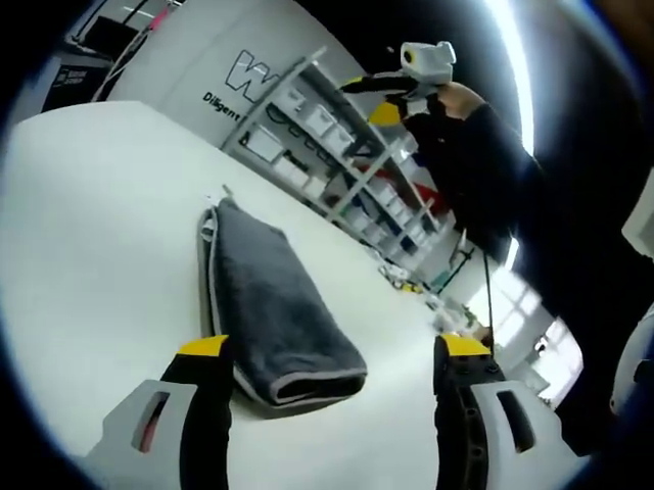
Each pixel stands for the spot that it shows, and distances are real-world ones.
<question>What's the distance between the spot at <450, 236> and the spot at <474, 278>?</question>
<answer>137 cm</answer>
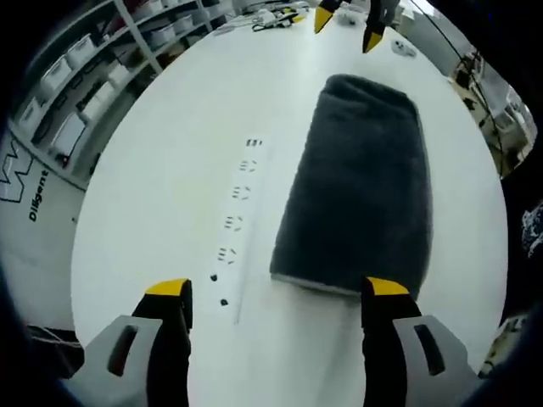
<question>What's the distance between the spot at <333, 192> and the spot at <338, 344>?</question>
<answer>18 cm</answer>
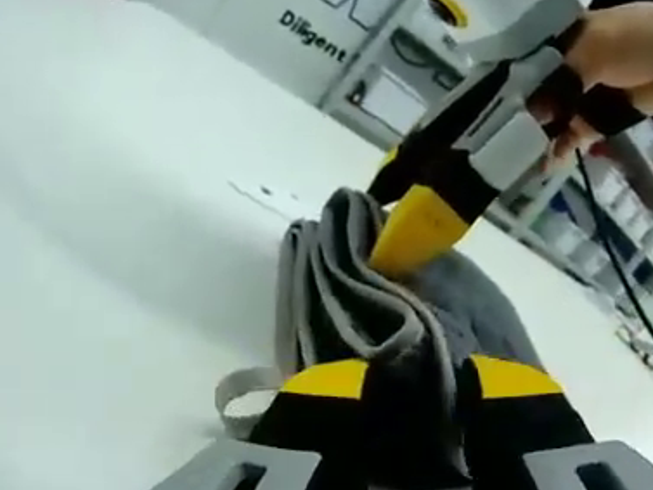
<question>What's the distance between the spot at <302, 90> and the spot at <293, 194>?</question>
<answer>229 cm</answer>
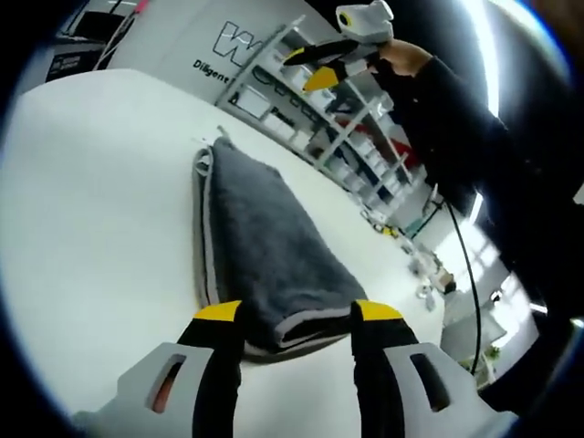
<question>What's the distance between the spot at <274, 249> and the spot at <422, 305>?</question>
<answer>67 cm</answer>
